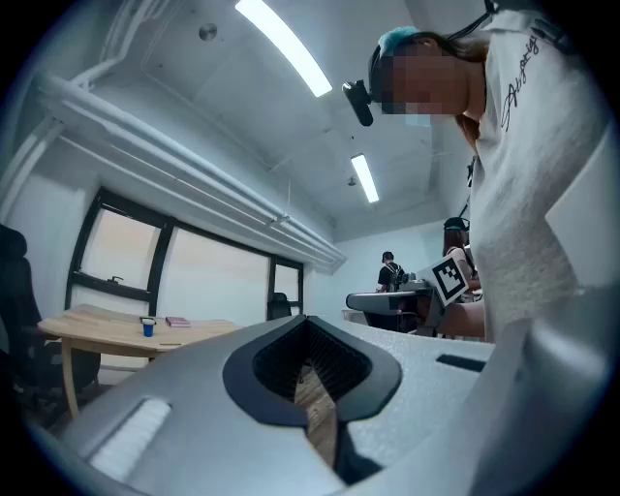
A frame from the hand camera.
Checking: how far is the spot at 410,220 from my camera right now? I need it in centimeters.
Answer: 314.0 centimeters.
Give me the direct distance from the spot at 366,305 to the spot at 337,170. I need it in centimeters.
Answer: 296.5 centimeters.
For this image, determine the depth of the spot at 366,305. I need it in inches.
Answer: 8.5 inches.
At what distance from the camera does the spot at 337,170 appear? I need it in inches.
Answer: 106.9 inches.
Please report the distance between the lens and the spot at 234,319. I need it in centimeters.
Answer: 180.2 centimeters.
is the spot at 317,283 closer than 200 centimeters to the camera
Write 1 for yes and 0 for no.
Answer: 0
